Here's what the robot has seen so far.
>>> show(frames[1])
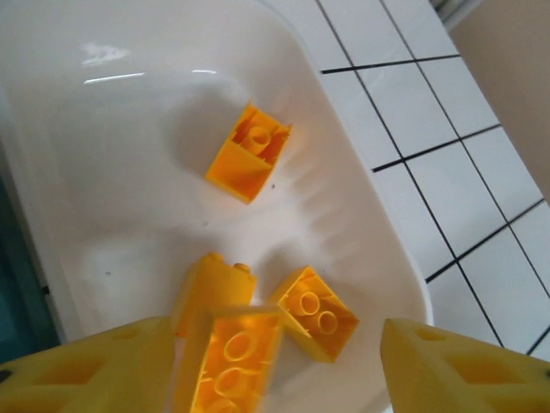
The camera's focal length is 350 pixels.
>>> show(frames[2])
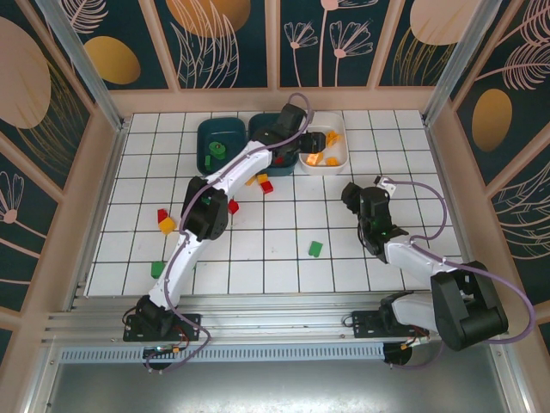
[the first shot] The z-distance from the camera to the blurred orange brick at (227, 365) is 0.139 meters.
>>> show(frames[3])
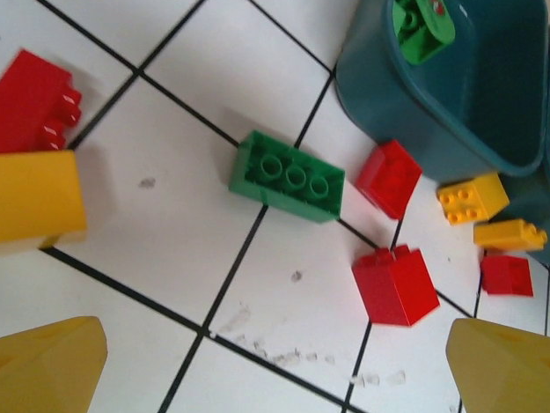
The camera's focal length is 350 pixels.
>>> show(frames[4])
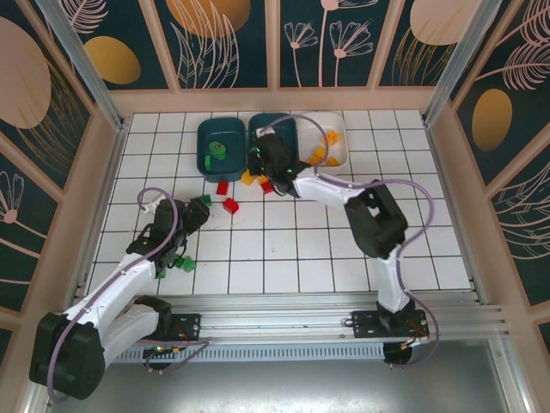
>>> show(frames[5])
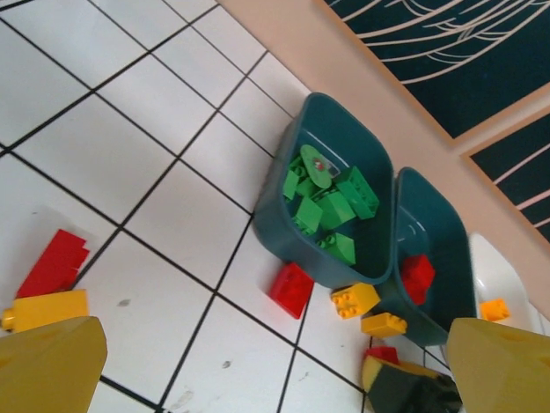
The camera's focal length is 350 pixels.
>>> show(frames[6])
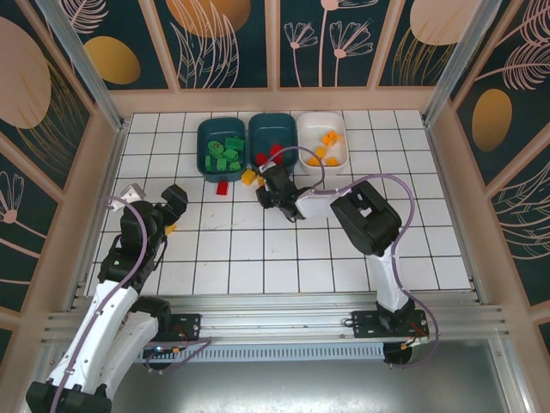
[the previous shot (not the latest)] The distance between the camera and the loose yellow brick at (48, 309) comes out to 0.206 meters.
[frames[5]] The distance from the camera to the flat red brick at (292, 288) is 0.342 meters.
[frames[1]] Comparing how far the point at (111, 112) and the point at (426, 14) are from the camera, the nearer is the point at (111, 112).
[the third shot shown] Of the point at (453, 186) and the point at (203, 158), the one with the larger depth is the point at (453, 186).
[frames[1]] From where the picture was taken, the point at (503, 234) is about 0.347 meters away.
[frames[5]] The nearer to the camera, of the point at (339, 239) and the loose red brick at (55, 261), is the loose red brick at (55, 261).
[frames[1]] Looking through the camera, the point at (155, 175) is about 0.210 meters away.
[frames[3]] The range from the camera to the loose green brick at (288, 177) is 0.192 meters.
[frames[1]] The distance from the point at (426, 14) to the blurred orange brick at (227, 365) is 0.472 meters.
